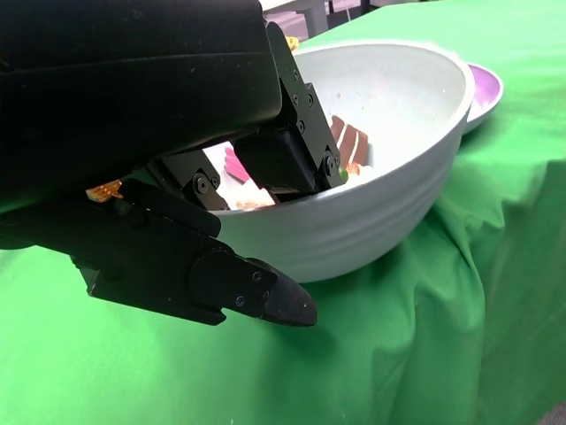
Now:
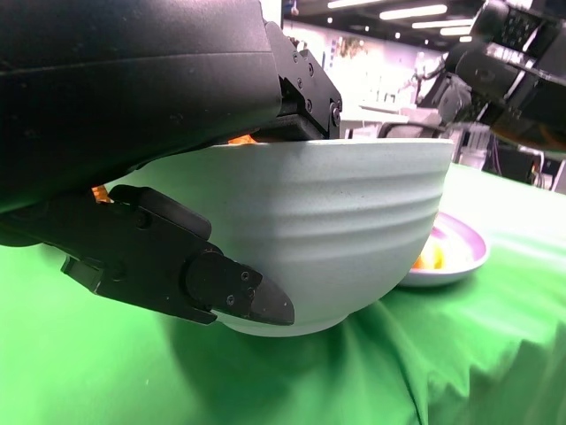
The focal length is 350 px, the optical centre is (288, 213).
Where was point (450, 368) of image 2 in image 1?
[483, 208]
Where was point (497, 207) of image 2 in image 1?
[506, 33]
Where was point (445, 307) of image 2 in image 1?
[469, 156]
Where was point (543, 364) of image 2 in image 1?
out of view
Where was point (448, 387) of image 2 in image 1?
[484, 224]
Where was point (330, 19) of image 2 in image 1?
out of view
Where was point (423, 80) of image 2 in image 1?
out of view
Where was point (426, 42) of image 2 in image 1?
out of view
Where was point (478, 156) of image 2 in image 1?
out of view
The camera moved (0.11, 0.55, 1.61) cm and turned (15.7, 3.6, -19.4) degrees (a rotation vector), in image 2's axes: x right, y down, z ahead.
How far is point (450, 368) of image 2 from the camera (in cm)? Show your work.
Match in image 1: (483, 208)
Lens distortion: small
Corrected for the turn = (483, 208) rotated by (-15.7, -3.6, 19.4) degrees = (440, 367)
Disparity in x = 440 - 450 = -10 px
Pixels from centre = 440 - 288 = 152 px
Depth = (focal length × move right - pixels from centre × move ahead) / disparity = (350 × 0.11 - 152 × 1.61) / (-10) = (38.5 - 244.72) / (-10) = -206.22 / (-10) = 20.6 cm
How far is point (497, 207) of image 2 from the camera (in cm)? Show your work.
Match in image 1: (506, 33)
Lens distortion: small
Corrected for the turn = (506, 33) rotated by (-15.7, -3.6, 19.4) degrees = (491, 212)
Disparity in x = 491 - 497 = -6 px, too small to triangulate
Depth ≈ 51.8 cm
